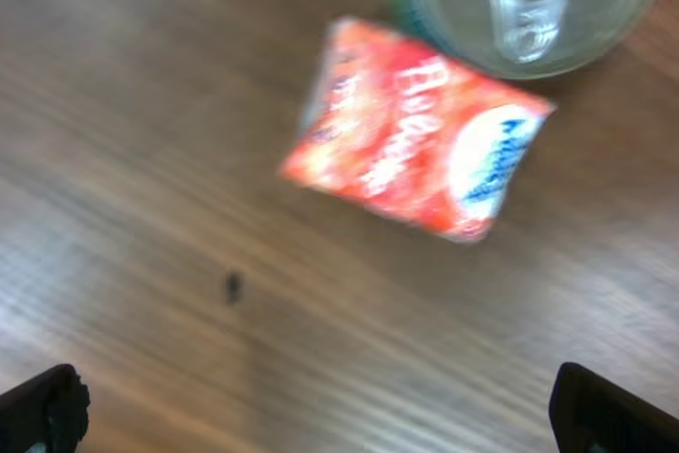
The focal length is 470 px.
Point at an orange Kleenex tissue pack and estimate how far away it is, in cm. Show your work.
Location: (419, 134)
Edge pixels: (316, 96), (512, 169)
Apparent size = sqrt((512 - 316)**2 + (169 - 96)**2) = 209 px
True size ~ 6.4 cm
Depth = focal length * true size / apparent size = 470 * 6.4 / 209 = 14.4 cm
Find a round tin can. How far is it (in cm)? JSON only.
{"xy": [527, 19], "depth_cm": 13.6}
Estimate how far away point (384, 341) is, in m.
0.196
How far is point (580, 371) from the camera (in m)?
0.086
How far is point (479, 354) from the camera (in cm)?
20.0
